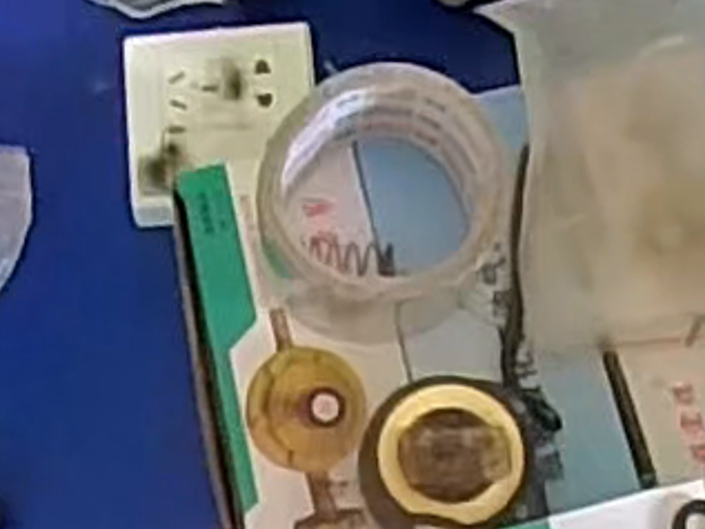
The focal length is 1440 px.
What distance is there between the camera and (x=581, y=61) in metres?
0.562

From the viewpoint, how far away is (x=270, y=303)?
554 millimetres

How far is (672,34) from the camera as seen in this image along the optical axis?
1.821ft

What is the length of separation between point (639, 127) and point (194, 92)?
20.1 centimetres

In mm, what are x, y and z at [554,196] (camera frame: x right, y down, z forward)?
(78, -26, 566)

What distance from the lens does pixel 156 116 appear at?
25.34 inches

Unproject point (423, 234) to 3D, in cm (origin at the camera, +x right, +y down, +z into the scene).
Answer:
(2.8, -1.2, 56.5)

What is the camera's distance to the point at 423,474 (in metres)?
0.491

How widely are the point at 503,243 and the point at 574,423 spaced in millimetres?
75

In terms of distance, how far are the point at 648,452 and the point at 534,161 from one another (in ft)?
0.392

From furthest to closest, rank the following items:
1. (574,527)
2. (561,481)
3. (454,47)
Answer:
(454,47), (561,481), (574,527)

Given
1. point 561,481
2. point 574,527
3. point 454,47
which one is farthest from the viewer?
point 454,47

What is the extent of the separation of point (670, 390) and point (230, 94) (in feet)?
0.772

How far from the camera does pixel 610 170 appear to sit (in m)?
0.565

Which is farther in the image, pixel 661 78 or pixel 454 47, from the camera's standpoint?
pixel 454 47

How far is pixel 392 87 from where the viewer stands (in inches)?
21.25

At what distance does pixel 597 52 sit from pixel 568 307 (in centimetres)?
9.8

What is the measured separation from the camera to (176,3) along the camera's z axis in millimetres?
693

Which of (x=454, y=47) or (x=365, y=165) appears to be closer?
(x=365, y=165)

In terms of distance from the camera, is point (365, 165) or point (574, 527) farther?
point (365, 165)

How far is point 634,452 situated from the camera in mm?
540

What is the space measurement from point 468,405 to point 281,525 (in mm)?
85

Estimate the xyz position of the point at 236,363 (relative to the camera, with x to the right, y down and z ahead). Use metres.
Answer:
(-0.044, 0.038, 0.548)
